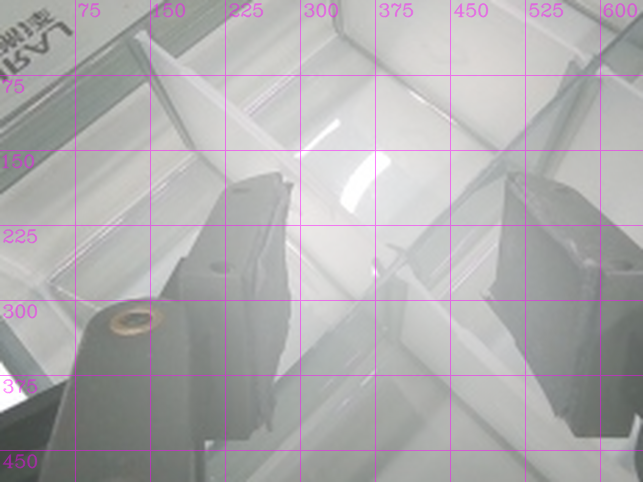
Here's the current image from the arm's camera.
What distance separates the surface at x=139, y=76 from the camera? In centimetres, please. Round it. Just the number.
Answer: 12
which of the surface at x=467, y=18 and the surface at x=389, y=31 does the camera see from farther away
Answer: surface at x=389, y=31
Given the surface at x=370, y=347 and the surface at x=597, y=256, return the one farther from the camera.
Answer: surface at x=370, y=347
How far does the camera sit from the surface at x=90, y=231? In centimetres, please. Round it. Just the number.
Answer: 14
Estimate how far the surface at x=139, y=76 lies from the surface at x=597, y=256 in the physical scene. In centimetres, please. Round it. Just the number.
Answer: 9
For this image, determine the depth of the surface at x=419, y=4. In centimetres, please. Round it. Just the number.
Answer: 12
